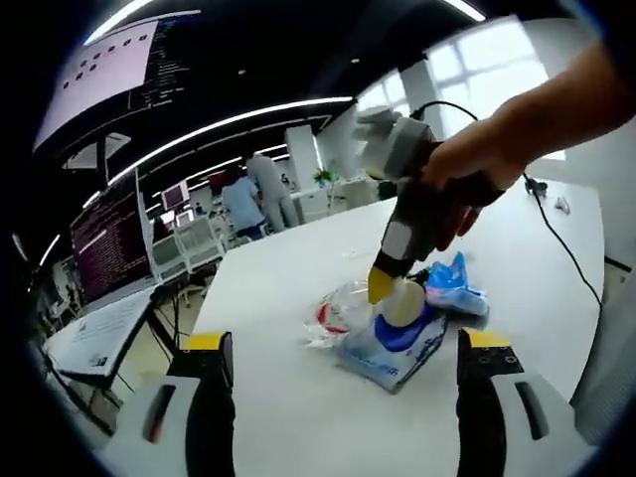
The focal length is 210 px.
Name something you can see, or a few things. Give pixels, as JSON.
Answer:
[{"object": "black cable", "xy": [574, 266]}, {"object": "laptop", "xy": [94, 343]}]

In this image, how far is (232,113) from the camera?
3.24 m

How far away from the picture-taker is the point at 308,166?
5.66 meters

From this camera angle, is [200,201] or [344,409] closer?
[344,409]

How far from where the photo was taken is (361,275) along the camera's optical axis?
1.574 feet

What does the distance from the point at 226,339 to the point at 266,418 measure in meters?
0.20

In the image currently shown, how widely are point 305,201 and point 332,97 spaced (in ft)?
8.32

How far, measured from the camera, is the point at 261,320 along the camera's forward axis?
39.5 cm

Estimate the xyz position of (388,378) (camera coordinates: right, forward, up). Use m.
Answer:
(0.057, 0.206, -0.154)

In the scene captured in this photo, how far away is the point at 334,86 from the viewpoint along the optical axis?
343.0 cm

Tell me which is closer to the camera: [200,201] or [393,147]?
[393,147]

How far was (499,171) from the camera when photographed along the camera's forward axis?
12.9cm

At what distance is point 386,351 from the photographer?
255 millimetres

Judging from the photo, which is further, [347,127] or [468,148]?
[347,127]

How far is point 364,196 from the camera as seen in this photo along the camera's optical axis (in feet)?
11.39

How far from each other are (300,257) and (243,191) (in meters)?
2.11

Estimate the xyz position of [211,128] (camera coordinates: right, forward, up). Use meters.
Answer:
(-2.552, 3.163, 2.333)

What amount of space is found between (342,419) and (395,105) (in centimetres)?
410.0
